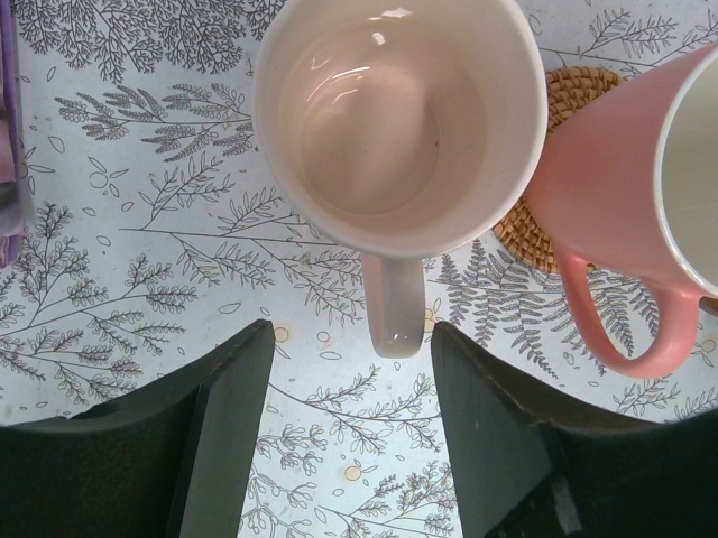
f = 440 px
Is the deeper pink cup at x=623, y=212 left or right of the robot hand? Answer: Right.
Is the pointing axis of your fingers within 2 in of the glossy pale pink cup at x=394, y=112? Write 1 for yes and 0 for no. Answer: 1
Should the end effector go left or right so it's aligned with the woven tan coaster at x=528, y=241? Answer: Right.
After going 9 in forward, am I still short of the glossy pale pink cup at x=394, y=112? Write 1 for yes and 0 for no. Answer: 0
